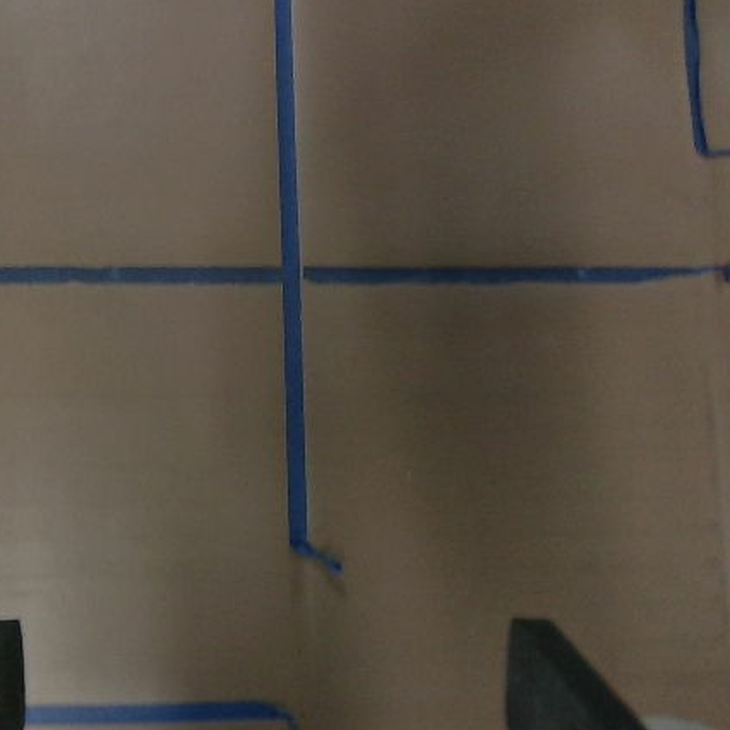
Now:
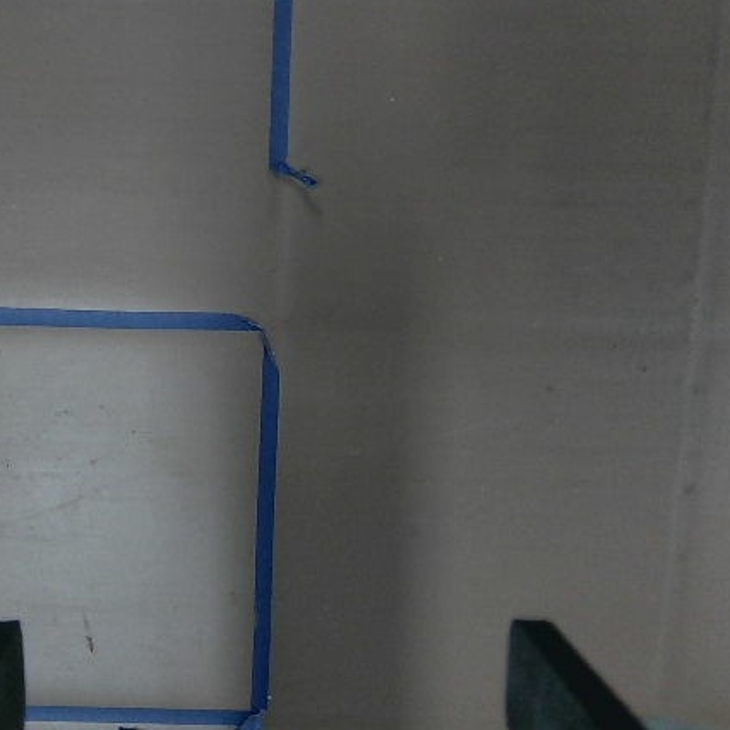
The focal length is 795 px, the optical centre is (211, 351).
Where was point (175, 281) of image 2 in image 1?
[196, 678]
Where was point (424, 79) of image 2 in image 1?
[436, 457]
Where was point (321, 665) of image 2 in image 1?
out of view
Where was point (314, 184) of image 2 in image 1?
[336, 566]
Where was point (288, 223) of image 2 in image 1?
[312, 608]
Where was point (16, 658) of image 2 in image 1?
on the gripper
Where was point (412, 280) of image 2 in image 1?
[445, 663]
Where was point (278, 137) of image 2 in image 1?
[296, 520]
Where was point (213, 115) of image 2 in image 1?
[229, 500]
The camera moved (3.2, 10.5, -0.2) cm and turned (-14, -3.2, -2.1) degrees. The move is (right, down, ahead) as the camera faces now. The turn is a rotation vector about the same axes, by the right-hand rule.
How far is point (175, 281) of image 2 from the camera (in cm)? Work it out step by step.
Same point in image 1: (196, 678)
Lens distortion: small
Without the rotation = (196, 678) rotated by (14, 3.2, 2.1) degrees = (232, 468)
Disparity in y = 468 - 281 = 187 px
Pixels from centre = 468 - 351 = 117 px
Depth = (focal length * move down - pixels from centre * move ahead) / disparity = (795 * 10.5 - 117 * (-0.2)) / 187 = (8347.5 - (-23.4)) / 187 = 8370.9 / 187 = 44.8 cm
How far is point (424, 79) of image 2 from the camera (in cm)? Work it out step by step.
Same point in image 1: (436, 457)
Lens distortion: small
Without the rotation = (436, 457) rotated by (14, 3.2, 2.1) degrees = (483, 271)
Disparity in y = 271 - 79 = 192 px
Pixels from centre = 271 - 351 = -80 px
Depth = (focal length * move down - pixels from centre * move ahead) / disparity = (795 * 10.5 - (-80) * (-0.2)) / 192 = (8347.5 - 16) / 192 = 8331.5 / 192 = 43.4 cm
